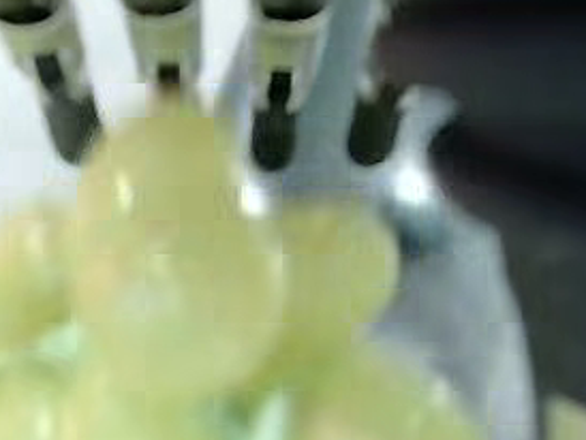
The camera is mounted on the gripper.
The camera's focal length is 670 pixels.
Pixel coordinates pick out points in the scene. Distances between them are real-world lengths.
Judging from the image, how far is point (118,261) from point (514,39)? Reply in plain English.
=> That's roughly 0.053m.
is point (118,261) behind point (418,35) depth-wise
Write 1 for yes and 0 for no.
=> 1
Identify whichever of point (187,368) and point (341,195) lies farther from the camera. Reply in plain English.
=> Point (341,195), it's more distant.
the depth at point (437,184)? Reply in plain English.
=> Estimated at 0.067m.
